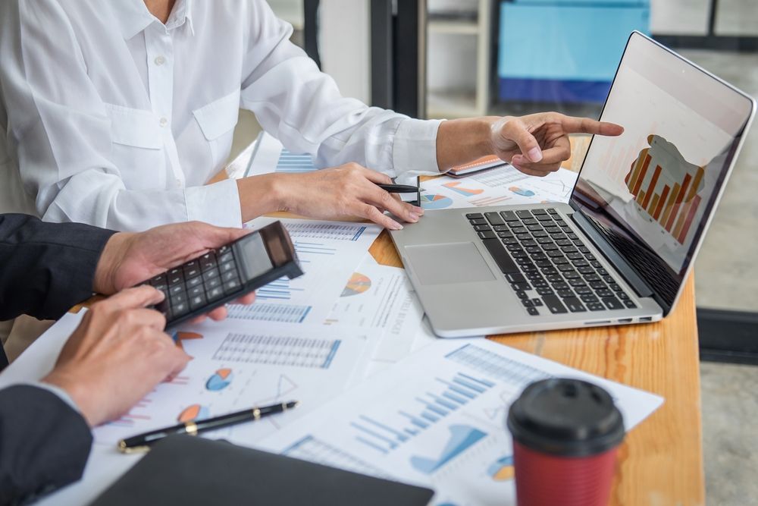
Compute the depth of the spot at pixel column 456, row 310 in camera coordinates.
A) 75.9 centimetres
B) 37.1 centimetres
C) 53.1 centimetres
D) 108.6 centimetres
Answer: D) 108.6 centimetres
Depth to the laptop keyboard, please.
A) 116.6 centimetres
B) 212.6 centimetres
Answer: A) 116.6 centimetres
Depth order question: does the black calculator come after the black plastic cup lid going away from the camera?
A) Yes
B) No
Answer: A) Yes
